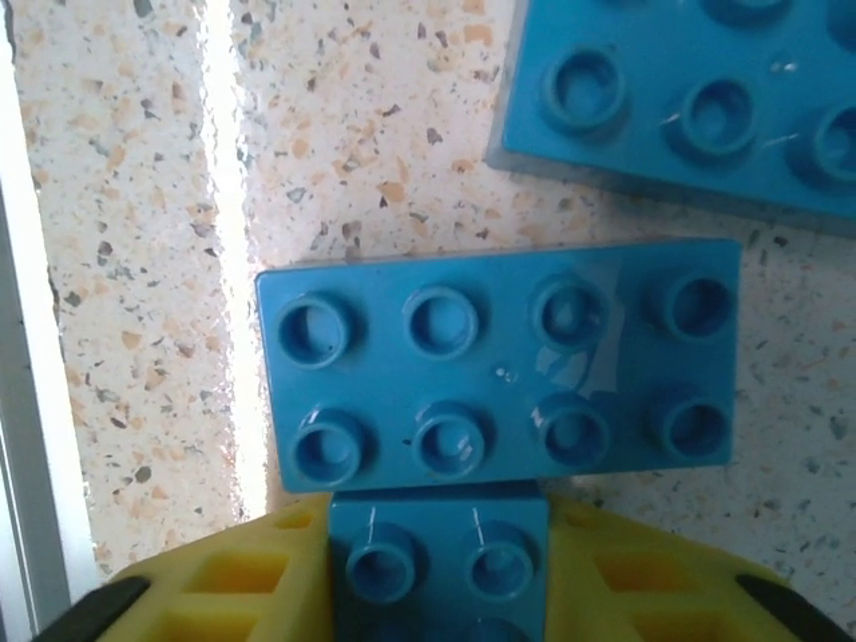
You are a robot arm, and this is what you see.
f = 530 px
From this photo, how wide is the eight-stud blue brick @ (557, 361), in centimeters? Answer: 3.1 cm
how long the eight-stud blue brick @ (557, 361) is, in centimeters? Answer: 6.3 cm
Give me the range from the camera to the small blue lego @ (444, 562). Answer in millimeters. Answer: 75 mm
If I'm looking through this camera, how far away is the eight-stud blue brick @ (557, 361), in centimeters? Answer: 7.0 cm
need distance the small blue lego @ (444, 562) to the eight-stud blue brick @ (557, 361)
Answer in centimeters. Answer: 3.3 cm
